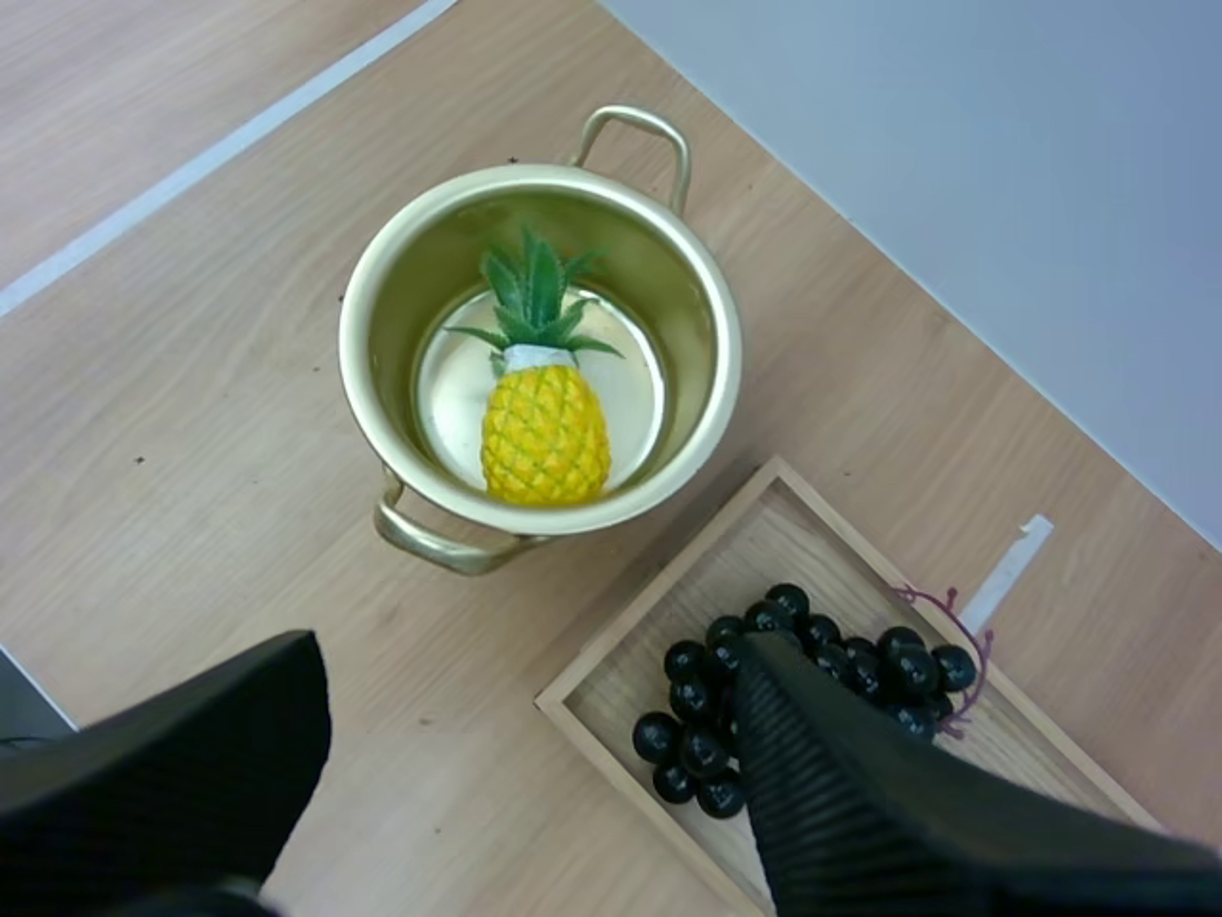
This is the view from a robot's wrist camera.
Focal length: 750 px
Is the width of the gold pot above 0.4 metres? Return a boolean.
Answer: False
the depth at the pineapple? (in m)
Answer: Its depth is about 0.306 metres.
Report the depth value at the gold pot. (in m)
Answer: Approximately 0.358 metres.
Find the real distance, not the image one, between the pineapple at pixel <545, 457> and the gold pot at pixel <417, 381>. (in m)
Answer: Estimated: 0.093 metres.
